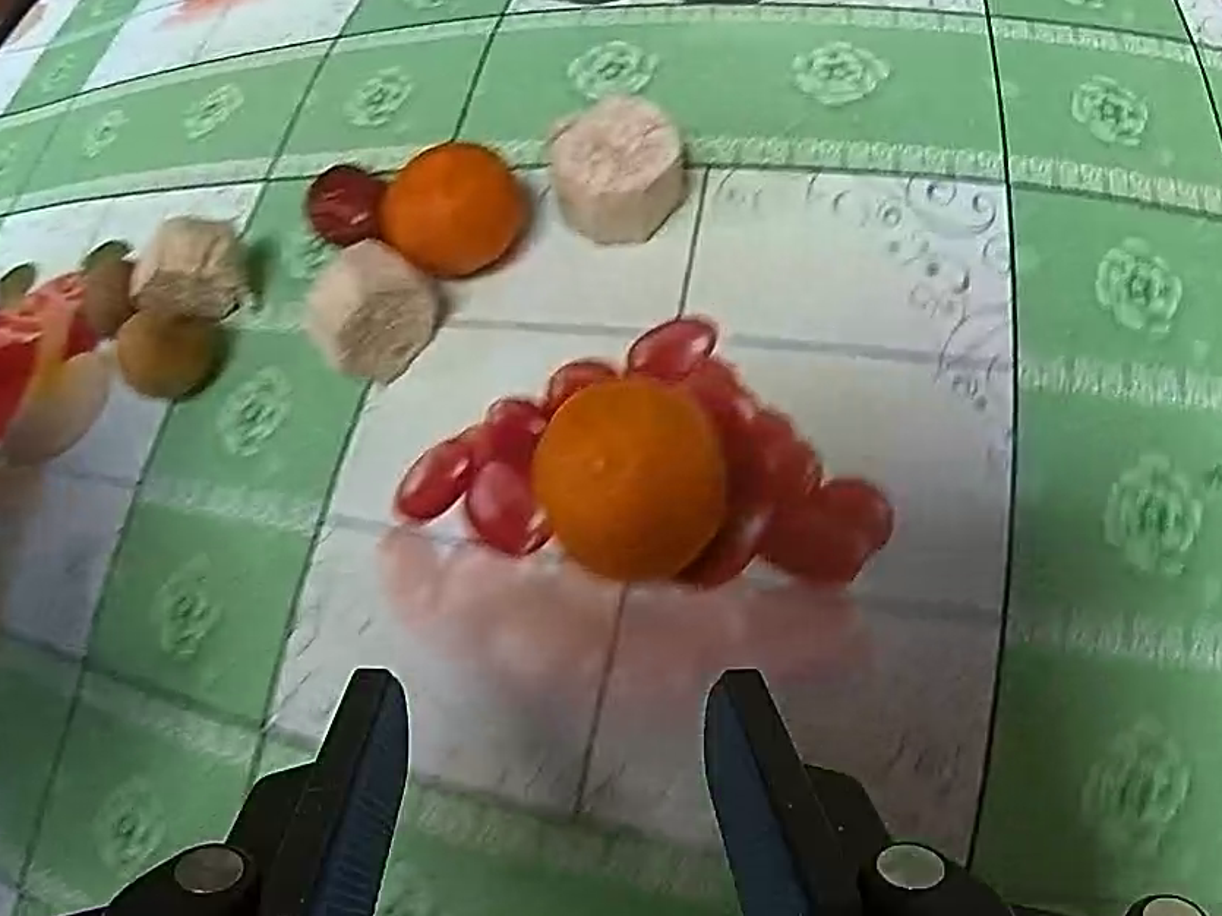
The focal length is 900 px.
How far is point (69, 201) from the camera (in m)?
0.278
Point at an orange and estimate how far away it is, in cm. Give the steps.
Location: (627, 463)
Opposite edges: (612, 380), (648, 579)
Size in the image = sqrt((648 - 612)^2 + (579 - 380)^2) = 202 px
True size: about 3.3 cm
Distance from the camera = focal length * true size / size in the image = 900 * 3.3 / 202 = 14.7 cm
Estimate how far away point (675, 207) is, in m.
0.194
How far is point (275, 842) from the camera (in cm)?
8.3
